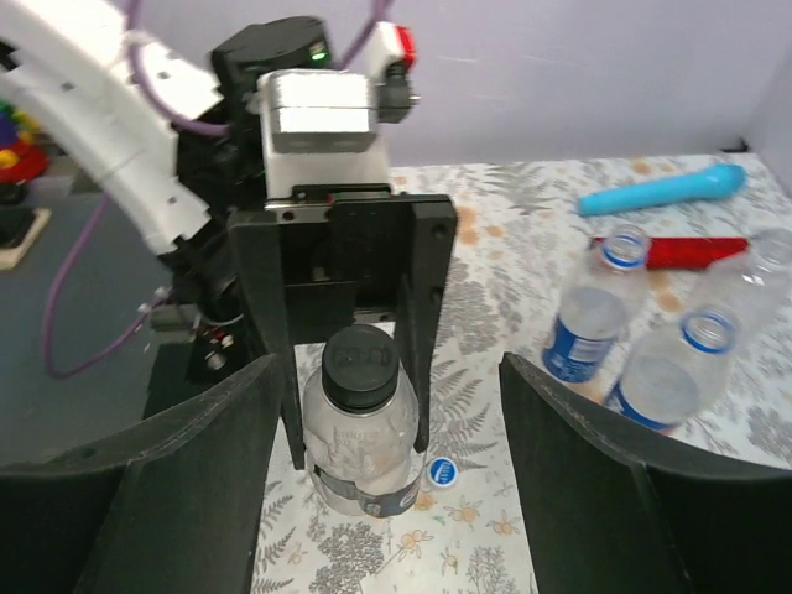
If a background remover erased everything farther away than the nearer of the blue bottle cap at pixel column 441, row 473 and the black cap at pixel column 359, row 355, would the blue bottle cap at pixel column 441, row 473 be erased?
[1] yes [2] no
1

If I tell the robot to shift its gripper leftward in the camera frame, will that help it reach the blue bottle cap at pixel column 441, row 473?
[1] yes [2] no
2

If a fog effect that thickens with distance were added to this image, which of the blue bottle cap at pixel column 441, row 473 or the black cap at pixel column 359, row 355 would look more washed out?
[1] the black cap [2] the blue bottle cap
2

